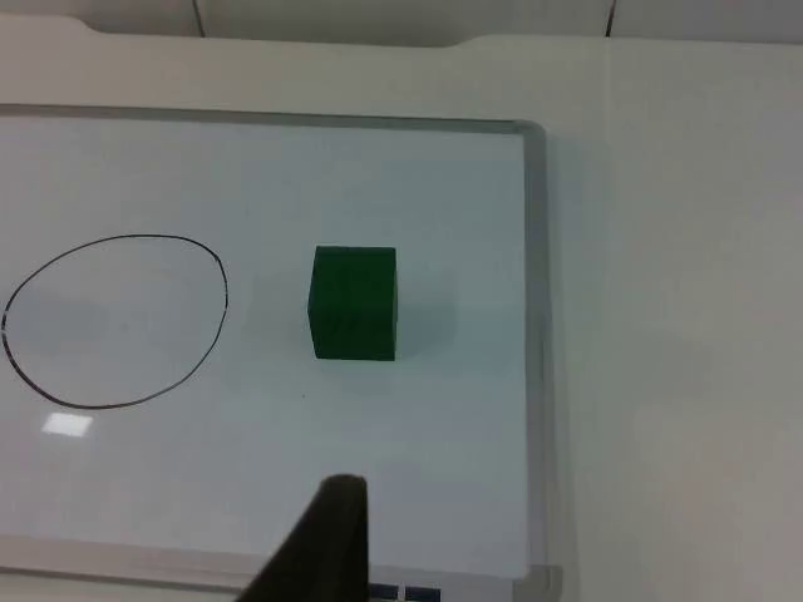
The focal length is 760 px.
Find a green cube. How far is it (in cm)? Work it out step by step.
Location: (353, 289)
Edge pixels: (351, 358), (353, 247)
Span in pixels = sqrt((353 - 351)**2 + (358 - 247)**2) = 111 px
True span ~ 6.8 cm
Distance from the camera = focal length * true span / span in pixels = 760 * 6.8 / 111 = 46.6 cm
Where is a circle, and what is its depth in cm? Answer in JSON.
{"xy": [118, 319], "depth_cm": 49.8}
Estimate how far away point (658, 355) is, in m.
0.467
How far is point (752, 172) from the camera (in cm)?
56.9
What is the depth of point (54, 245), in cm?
54.5
